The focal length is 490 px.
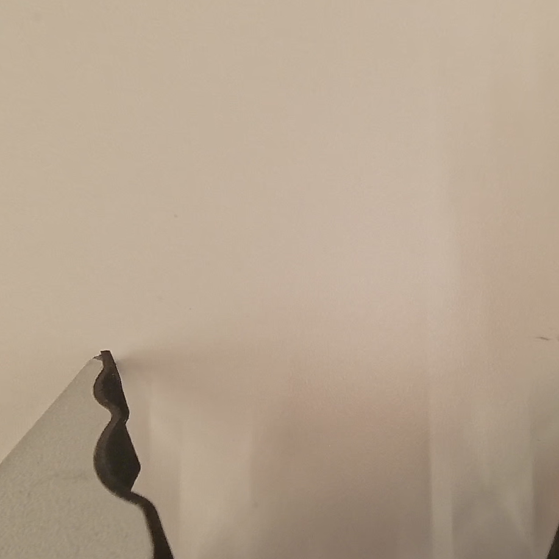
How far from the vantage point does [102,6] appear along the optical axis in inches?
7.85

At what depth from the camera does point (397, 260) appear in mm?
148

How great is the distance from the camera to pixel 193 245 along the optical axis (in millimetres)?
162

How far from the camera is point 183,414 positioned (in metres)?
0.142

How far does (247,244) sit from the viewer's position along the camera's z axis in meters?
0.159

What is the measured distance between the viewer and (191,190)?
16.9cm

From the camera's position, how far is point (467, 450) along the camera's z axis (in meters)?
0.123

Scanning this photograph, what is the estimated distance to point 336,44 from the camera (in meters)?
0.179

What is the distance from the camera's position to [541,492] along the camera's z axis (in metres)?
0.115
